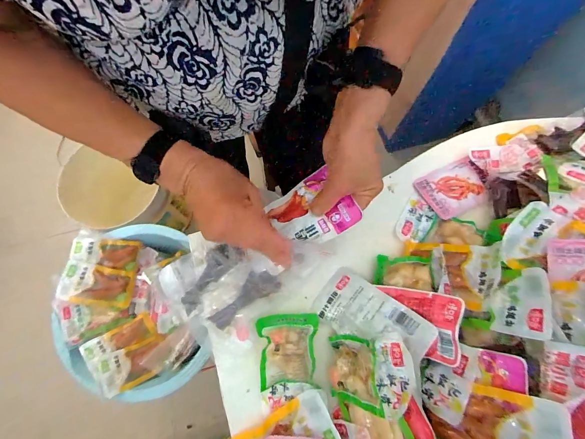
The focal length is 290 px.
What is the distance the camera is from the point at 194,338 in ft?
2.118

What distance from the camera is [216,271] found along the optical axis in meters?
0.382

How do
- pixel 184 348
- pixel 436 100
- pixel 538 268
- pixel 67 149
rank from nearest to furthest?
1. pixel 538 268
2. pixel 436 100
3. pixel 184 348
4. pixel 67 149

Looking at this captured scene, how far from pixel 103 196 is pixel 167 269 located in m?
0.684

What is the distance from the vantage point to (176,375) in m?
0.605

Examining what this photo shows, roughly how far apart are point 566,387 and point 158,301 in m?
0.725

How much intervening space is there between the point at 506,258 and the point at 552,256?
0.143 feet

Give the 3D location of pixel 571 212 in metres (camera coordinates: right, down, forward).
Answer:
(0.345, -0.008, 0.355)

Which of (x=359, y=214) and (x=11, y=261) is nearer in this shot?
(x=359, y=214)

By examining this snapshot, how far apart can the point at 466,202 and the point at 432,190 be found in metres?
0.050

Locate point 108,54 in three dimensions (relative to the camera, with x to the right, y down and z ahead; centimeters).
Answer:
(-16.4, -14.7, 25.7)

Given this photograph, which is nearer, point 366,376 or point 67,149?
point 366,376

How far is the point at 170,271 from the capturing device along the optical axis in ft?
1.277

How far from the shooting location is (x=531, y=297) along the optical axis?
325 millimetres

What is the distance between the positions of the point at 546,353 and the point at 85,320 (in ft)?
2.579

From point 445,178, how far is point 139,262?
26.71 inches

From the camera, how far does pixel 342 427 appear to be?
13.43 inches

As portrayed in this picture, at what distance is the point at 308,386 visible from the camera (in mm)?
356

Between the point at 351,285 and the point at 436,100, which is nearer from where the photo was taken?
the point at 351,285

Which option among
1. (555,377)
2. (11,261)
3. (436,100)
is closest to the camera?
(555,377)

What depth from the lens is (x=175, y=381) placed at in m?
0.604

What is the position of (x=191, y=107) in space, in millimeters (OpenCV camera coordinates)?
(-107, -119, 304)

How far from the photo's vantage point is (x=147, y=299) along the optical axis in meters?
0.694
